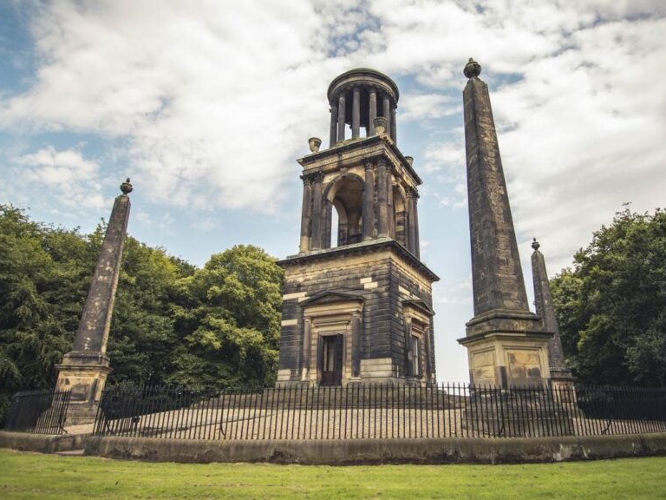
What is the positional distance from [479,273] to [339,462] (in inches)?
187

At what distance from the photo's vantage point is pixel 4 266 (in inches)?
893

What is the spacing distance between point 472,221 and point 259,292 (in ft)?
81.6

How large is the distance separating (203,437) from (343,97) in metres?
21.5

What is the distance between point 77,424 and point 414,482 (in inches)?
471

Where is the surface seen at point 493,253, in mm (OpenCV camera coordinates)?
(3494, 62, 9069)

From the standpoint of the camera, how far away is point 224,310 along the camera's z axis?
102ft

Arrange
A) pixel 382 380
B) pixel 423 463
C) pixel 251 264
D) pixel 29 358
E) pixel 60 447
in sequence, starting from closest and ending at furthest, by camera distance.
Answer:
pixel 423 463 < pixel 60 447 < pixel 382 380 < pixel 29 358 < pixel 251 264

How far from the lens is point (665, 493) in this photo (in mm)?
5013

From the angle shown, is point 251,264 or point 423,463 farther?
point 251,264

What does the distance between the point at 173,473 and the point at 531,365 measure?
6.49 meters

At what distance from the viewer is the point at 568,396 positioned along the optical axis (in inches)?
319

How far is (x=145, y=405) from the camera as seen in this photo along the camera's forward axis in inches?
390

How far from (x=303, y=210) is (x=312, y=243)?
7.30ft

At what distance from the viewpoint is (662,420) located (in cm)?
968

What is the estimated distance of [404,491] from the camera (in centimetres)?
527

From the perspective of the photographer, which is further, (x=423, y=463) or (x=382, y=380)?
(x=382, y=380)

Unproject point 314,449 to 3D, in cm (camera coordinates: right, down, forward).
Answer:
(-31, 352, 767)

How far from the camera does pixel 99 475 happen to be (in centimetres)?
689

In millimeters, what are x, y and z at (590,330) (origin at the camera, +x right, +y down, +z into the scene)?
(15959, 4962, 25536)

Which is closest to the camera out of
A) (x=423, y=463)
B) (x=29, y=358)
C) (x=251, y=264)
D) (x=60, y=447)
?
(x=423, y=463)

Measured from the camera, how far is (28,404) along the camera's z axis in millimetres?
11870

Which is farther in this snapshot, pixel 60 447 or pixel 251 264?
pixel 251 264
